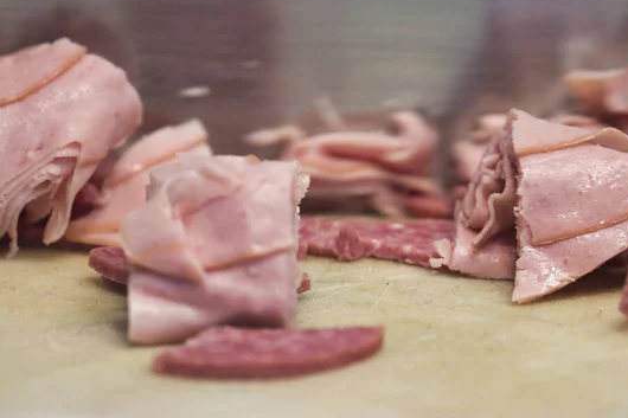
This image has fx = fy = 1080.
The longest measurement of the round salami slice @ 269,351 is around 50 mm.
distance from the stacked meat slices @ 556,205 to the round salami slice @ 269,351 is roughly 93 mm
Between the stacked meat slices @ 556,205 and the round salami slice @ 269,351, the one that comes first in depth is the round salami slice.
